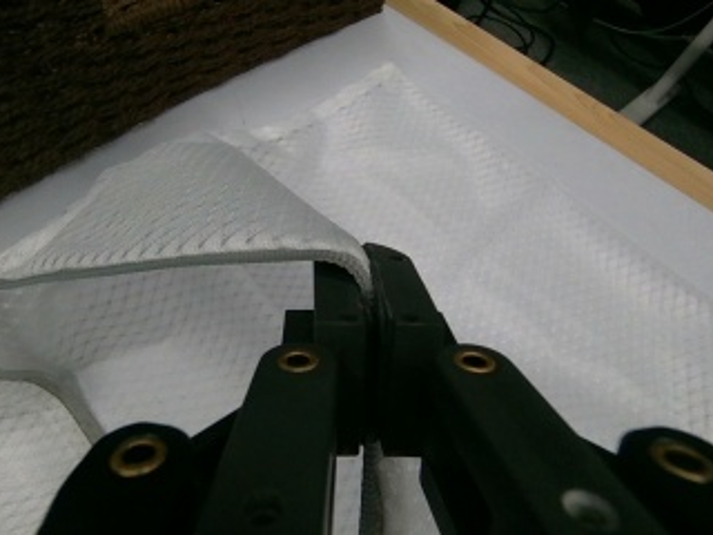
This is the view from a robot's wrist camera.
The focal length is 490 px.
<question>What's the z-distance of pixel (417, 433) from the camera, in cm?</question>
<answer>8.2</answer>
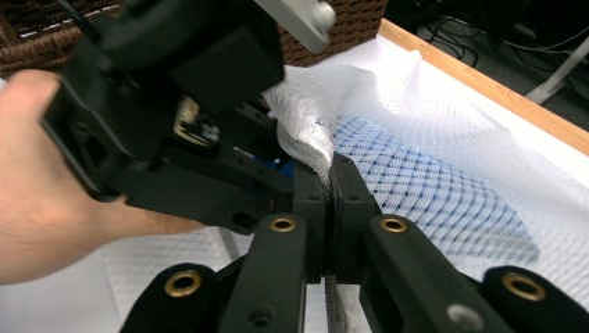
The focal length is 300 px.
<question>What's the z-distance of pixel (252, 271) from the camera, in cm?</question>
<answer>6.8</answer>
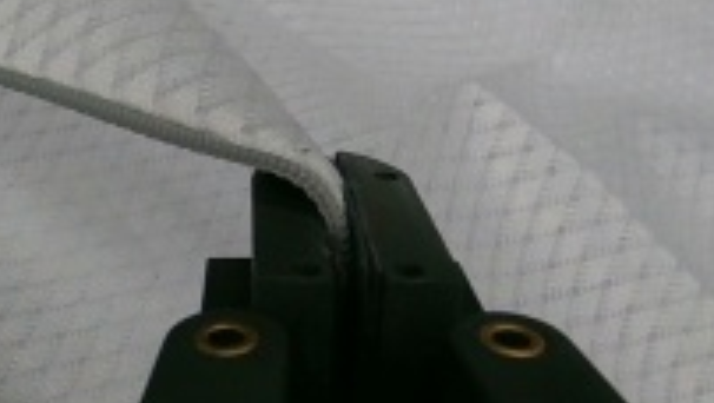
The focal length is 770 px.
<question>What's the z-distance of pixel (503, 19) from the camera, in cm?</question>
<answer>22.4</answer>
